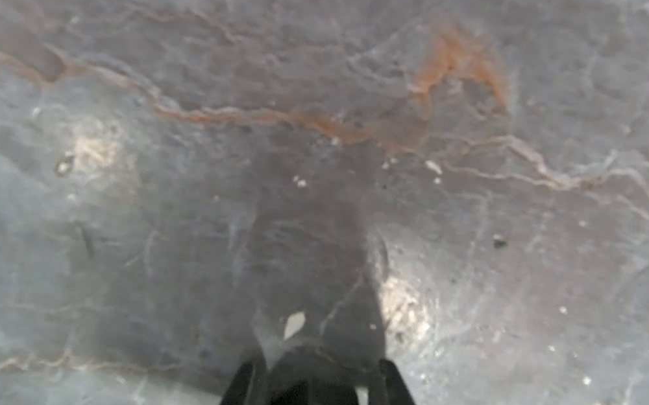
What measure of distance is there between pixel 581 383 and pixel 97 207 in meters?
0.115

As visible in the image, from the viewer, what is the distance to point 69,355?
94 mm

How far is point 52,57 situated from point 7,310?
1.96 inches

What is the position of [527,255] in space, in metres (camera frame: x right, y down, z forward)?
(0.042, 0.010, 0.095)

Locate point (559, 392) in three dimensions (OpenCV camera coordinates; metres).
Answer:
(0.056, 0.042, 0.113)

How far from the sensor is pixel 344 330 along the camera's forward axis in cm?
9.8

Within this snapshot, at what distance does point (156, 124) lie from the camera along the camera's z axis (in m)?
0.075

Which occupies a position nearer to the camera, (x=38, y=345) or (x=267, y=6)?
(x=267, y=6)

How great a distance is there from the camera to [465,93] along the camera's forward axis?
7.8 cm

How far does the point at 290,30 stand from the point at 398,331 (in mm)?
65

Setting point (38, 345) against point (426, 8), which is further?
point (38, 345)

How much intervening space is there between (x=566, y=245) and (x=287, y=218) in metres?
0.059

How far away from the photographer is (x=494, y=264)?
9.5 cm

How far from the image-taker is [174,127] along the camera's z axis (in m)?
0.075

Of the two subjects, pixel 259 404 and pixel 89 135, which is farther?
pixel 259 404

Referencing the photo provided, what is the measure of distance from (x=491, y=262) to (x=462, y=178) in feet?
0.066

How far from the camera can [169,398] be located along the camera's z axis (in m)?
0.102

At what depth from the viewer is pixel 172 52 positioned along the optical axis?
0.228 feet

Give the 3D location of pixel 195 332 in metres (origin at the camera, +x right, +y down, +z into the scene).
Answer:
(-0.027, 0.025, 0.095)

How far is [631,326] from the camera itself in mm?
106

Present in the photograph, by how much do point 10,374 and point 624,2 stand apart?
137 millimetres
